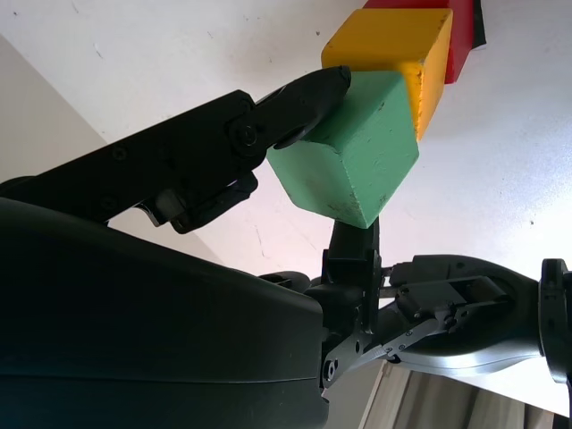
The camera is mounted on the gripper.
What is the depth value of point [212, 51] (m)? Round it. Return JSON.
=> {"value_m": 0.33}
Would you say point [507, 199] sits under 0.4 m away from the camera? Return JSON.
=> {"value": true}
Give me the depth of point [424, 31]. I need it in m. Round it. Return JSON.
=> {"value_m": 0.15}
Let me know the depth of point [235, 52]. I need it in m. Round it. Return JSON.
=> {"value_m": 0.32}
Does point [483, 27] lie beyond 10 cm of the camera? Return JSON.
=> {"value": true}
